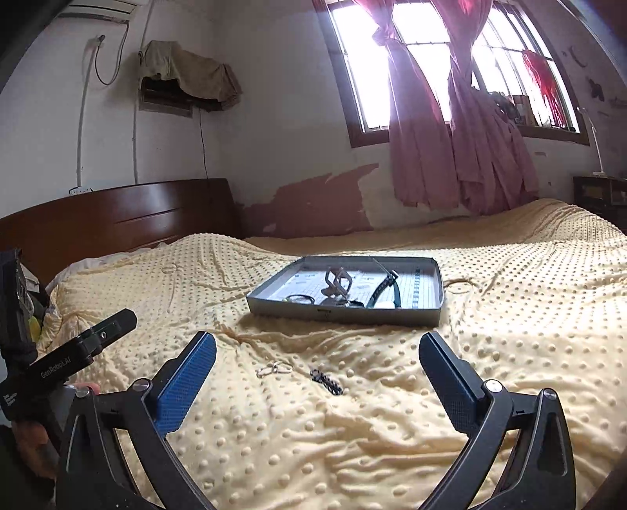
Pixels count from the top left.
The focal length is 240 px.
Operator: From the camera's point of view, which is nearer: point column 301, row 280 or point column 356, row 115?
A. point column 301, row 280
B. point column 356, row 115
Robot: A. point column 301, row 280
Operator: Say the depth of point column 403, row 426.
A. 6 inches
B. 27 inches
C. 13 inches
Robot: A. 6 inches
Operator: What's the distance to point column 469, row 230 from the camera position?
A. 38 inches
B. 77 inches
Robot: A. 38 inches
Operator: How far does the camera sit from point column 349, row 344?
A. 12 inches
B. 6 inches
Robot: A. 12 inches
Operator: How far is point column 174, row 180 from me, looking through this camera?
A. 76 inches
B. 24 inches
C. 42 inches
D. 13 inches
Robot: C. 42 inches
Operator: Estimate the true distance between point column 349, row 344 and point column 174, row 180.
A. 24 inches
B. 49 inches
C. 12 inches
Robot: B. 49 inches
